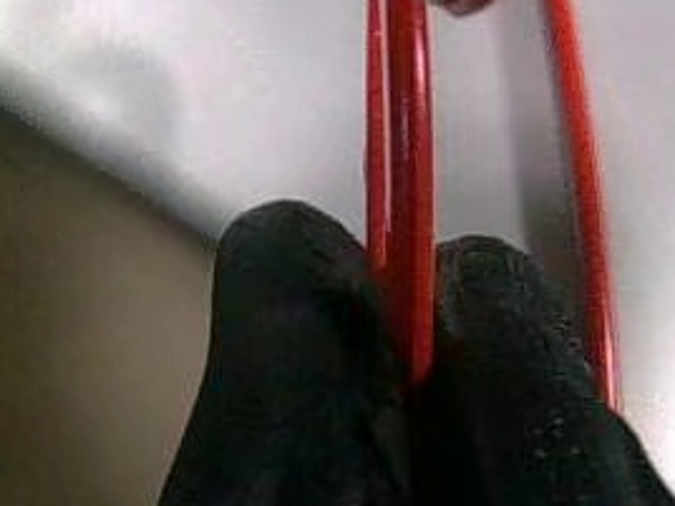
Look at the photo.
Input: Hey, which is nearer the camera, point (162,46) or point (74,250)?
Output: point (162,46)
Input: Depth-wise, which is further back, point (280,205) or point (318,454)?
Output: point (280,205)
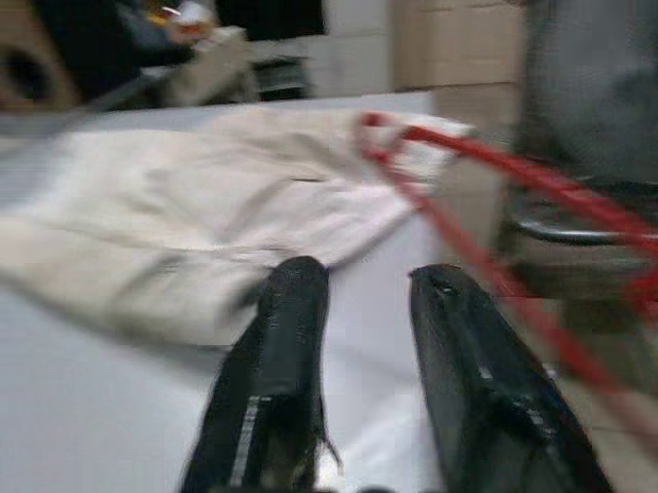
Input: Hey, which is nearer the camera, point (391,262) or point (43,101)?
Output: point (391,262)
Input: Depth-wise, which is further back, point (366,442) or point (306,122)?
Output: point (306,122)
